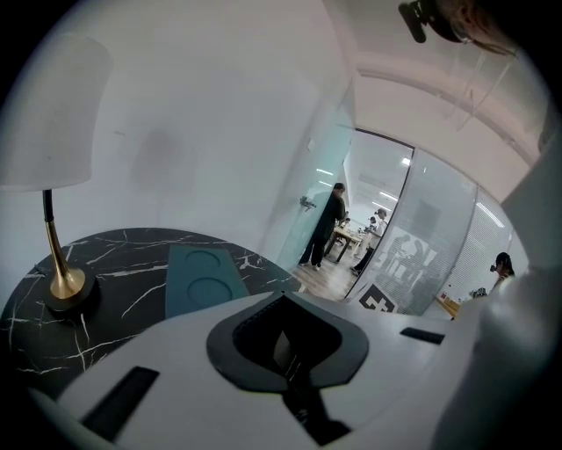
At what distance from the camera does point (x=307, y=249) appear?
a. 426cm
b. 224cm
b
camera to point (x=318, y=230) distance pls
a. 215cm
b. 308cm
a
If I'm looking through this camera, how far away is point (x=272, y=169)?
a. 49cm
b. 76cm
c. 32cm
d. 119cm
b
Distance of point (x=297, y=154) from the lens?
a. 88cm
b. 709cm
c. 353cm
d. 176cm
a
